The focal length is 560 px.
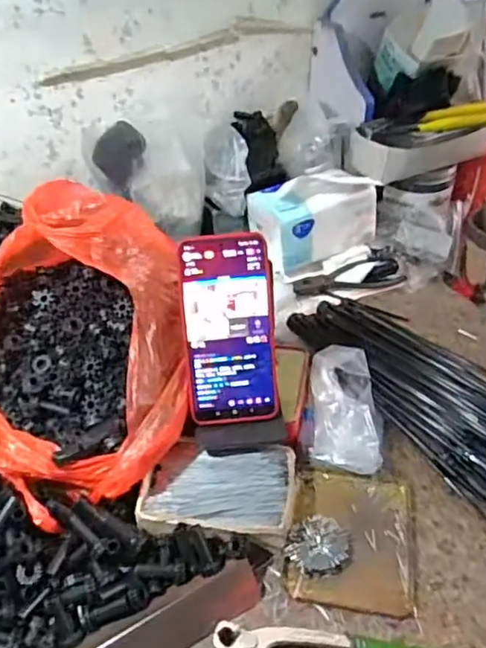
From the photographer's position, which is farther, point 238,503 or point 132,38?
point 132,38

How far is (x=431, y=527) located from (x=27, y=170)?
61.1 centimetres

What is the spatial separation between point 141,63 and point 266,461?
51.2cm

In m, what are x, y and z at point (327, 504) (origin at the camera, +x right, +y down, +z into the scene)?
(0.076, 0.161, 0.503)

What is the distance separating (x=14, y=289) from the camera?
55.6cm

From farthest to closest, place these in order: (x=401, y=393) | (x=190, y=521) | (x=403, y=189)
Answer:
(x=403, y=189)
(x=401, y=393)
(x=190, y=521)

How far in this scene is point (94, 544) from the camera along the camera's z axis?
1.470 feet

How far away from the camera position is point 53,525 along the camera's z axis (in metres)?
0.459

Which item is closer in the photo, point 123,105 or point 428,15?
point 123,105

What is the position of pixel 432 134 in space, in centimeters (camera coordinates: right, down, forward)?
(25.6, -25.6, 76.2)

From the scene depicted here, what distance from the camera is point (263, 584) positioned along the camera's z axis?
452 millimetres

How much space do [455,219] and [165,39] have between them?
44.6cm

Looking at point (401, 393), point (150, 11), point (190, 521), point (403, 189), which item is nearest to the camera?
point (190, 521)

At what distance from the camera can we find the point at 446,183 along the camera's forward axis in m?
0.787

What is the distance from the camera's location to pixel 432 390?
0.571 m

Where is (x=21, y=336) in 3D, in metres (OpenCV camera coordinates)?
(-0.212, 0.012, 0.533)

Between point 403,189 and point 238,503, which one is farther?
point 403,189

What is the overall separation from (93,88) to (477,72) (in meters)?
0.542

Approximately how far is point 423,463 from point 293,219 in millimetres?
319

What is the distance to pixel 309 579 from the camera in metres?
0.453

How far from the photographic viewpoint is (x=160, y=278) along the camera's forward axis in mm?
504

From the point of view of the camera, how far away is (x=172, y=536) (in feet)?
1.492

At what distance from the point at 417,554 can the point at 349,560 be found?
5.8 centimetres
